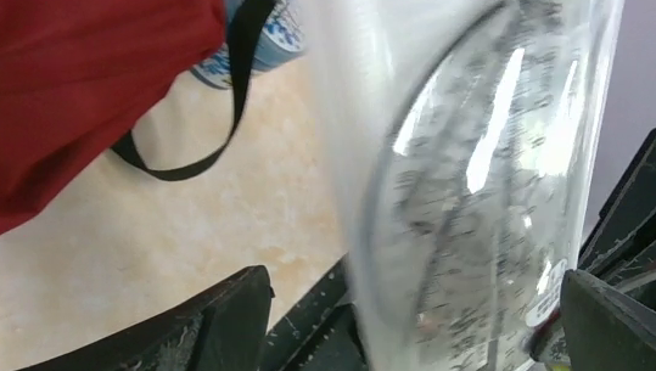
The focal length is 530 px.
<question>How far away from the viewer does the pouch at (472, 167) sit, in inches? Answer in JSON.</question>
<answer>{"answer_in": 4.5}</answer>
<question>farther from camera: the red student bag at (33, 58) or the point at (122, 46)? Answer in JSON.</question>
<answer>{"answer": "point at (122, 46)"}</answer>
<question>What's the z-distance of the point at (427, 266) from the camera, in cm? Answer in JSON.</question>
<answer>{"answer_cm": 12.1}</answer>
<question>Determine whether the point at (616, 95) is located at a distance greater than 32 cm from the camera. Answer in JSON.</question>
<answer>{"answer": true}</answer>
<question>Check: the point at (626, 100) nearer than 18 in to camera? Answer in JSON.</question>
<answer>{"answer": false}</answer>
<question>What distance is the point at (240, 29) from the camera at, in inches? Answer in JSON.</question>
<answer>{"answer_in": 13.5}</answer>
